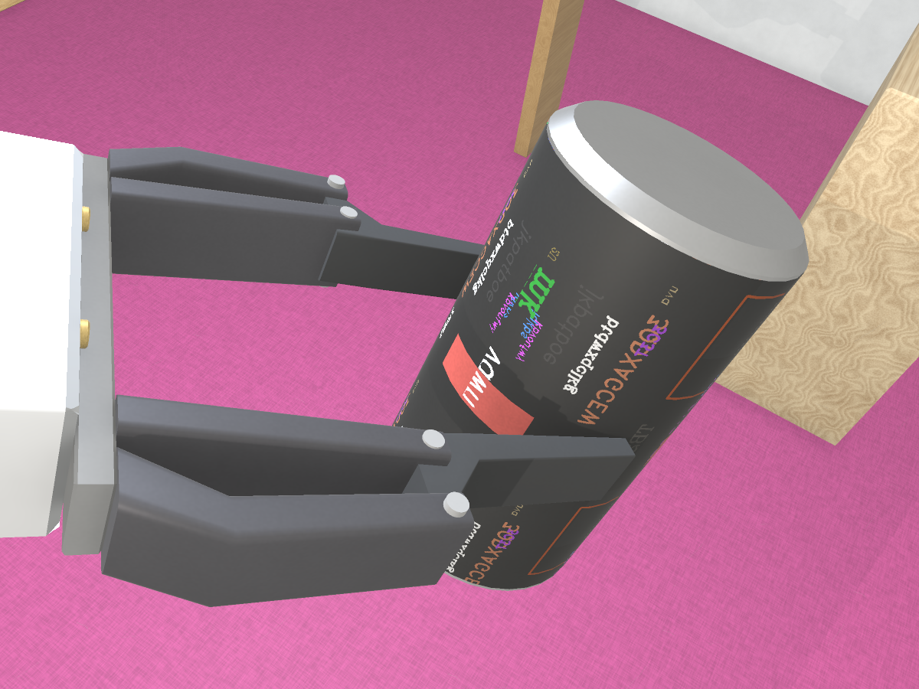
Operator: Estimate how far from the lens the can at (x=601, y=311) is. (in m)
Robot: 0.163
Operator: Could you tell me how far apart the can at (x=601, y=311) and the spot at pixel (x=122, y=198) really are (m)?
Robot: 0.105
Operator: Note to self: check how much farther the spot at pixel (x=354, y=61) is from the camera than the spot at pixel (x=117, y=551). (in m)
Robot: 1.992
